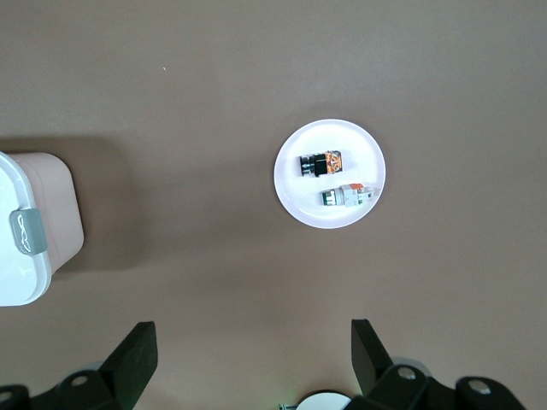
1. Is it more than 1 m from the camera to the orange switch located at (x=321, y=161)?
Nope.
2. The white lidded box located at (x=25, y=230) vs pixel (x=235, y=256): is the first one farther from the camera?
Nope.
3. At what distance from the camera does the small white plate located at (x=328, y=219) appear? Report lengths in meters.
Approximately 0.579 m.
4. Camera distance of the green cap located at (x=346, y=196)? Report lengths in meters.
Approximately 0.539 m.
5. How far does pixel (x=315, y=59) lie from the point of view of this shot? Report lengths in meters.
Approximately 0.520 m.
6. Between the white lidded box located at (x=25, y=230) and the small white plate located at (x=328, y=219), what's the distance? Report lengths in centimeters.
Approximately 45.5 cm.
